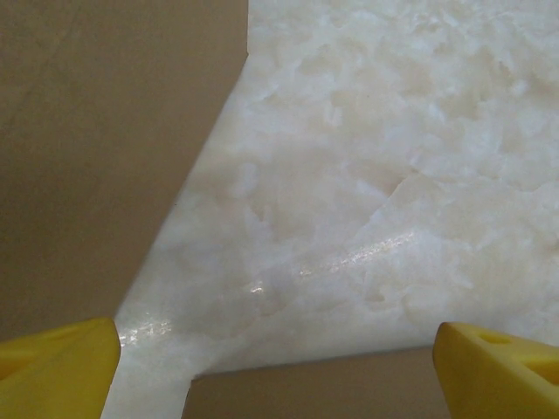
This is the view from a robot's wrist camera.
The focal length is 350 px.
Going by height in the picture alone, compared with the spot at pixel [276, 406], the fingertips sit higher.
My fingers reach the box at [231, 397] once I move 26 millimetres left, 115 millimetres down and 64 millimetres forward.
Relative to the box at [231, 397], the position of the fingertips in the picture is higher.
